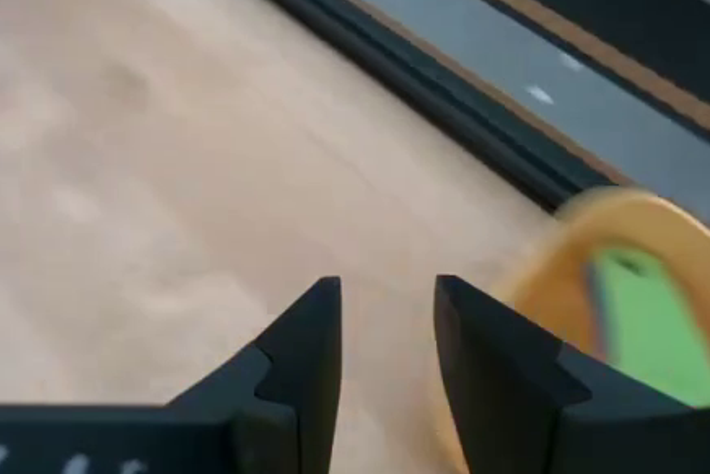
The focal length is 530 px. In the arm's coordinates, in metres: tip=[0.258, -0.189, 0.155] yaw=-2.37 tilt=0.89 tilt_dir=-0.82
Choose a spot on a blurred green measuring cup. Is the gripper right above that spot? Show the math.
Blurred green measuring cup: pixel (658, 336)
Spot straight below the gripper: (349, 419)
Gap right in the image ≈ 0.120 m
Gap up in the image ≈ 0.021 m
Image right, in the arm's axes = (cos(yaw), sin(yaw)) = (cos(-2.37), sin(-2.37)) = (-0.717, -0.697)
Image up, in the arm's axes = (-sin(yaw), cos(yaw)) = (0.697, -0.717)
Move = gap right × image right + gap up × image up = 0.120 × (-0.717, -0.697) + 0.021 × (0.697, -0.717) = (-0.071, -0.099) m
Goal = tip + move = (0.258, -0.189) + (-0.071, -0.099) = (0.187, -0.288) m
Length of the move = √((-0.071)² + (-0.099)²) = 0.122 m
Lined up (within 0.02 m)? 0.122 ≥ 0.02, so no
